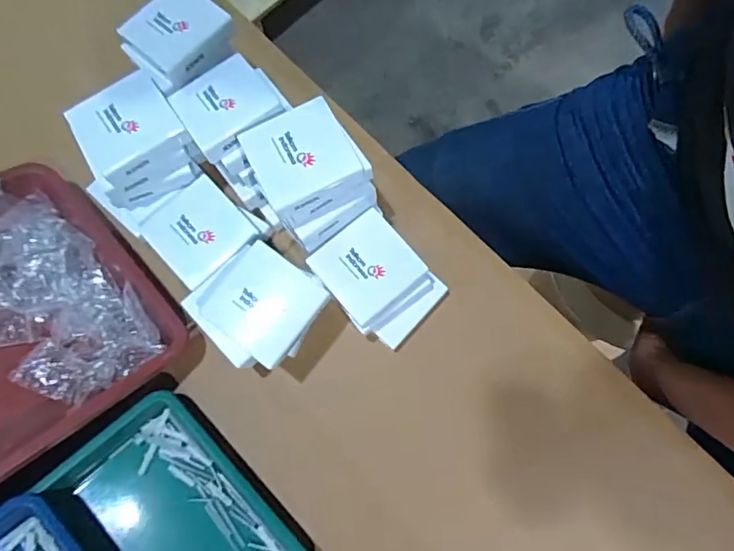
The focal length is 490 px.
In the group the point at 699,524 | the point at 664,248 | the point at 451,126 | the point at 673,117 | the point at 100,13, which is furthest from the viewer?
the point at 451,126

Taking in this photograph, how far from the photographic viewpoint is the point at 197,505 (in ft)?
1.555

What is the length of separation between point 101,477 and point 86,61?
63.6 centimetres

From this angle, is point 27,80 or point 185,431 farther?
point 27,80

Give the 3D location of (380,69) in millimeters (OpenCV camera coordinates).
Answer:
(41, -605, 1450)

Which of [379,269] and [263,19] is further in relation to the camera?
[263,19]

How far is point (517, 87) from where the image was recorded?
144.7cm

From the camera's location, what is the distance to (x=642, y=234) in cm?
46.0

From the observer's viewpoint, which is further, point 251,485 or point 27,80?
point 27,80

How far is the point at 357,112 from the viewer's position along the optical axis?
54.20 inches

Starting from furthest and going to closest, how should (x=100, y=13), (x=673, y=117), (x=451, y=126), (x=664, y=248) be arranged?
(x=451, y=126) > (x=100, y=13) > (x=664, y=248) > (x=673, y=117)

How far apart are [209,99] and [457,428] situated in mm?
441

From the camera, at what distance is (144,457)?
0.481 meters

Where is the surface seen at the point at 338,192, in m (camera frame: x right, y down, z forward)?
(-0.026, -0.076, 0.452)

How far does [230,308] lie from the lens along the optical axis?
1.455 ft

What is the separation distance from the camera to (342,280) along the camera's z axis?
470 millimetres

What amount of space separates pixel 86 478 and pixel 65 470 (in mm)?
30

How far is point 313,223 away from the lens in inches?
18.03

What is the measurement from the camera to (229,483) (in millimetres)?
480

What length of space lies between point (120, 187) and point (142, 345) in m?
0.157

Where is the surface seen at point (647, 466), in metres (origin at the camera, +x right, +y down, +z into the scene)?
(0.303, 0.206, 0.529)

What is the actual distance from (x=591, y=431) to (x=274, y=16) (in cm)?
136.6

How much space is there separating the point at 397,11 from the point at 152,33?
122.9 centimetres
